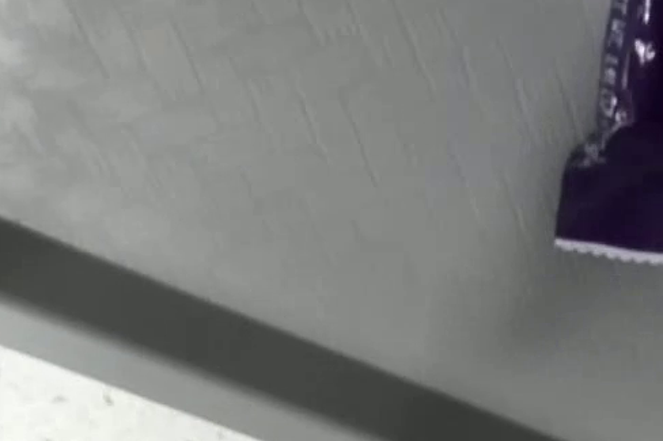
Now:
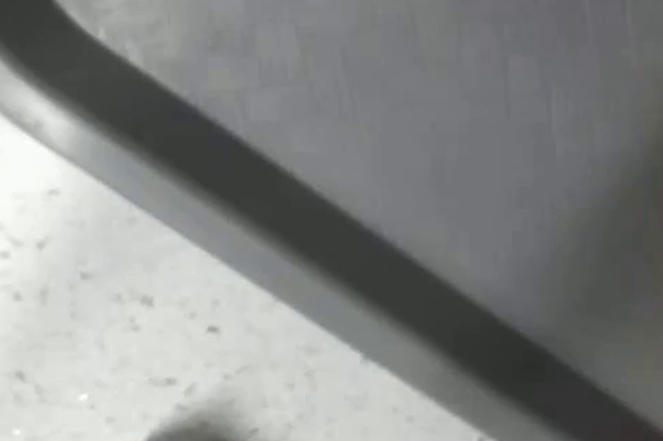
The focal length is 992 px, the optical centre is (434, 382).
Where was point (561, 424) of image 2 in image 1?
out of view
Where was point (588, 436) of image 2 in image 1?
out of view
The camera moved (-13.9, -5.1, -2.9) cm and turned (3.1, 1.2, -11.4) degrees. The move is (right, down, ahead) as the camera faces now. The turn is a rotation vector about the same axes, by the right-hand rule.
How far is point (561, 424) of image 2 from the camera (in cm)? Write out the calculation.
Match in image 1: out of view, so can't triangulate
Depth by eye ≈ 22.6 cm
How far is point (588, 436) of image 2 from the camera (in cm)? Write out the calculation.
Match in image 1: out of view, so can't triangulate
Depth by eye ≈ 22.8 cm
